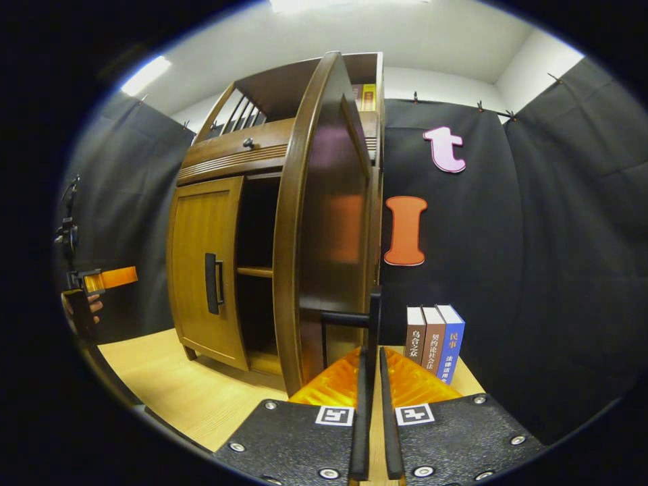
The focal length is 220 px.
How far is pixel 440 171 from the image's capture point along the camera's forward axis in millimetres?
804

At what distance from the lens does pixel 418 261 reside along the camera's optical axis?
2.722 ft

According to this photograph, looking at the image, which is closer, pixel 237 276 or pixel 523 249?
pixel 237 276

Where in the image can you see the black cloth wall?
(572, 256)

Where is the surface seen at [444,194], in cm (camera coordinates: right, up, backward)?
(50.6, 24.6, -79.8)

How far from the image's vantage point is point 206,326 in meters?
0.483

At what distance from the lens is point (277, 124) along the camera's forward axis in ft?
1.482

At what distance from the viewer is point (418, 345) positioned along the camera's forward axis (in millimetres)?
377

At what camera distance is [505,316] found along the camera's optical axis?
2.143 feet

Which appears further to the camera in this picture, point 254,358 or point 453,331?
point 254,358

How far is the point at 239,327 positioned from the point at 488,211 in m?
1.025

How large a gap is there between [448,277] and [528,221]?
0.499m

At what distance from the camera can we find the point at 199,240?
0.487 m

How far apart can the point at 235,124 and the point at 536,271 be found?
4.931ft

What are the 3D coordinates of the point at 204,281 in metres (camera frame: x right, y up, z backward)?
(-0.308, -0.103, -0.477)

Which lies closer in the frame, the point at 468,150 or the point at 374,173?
the point at 374,173

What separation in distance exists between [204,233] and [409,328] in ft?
1.756

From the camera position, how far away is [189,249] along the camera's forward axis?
0.496 metres
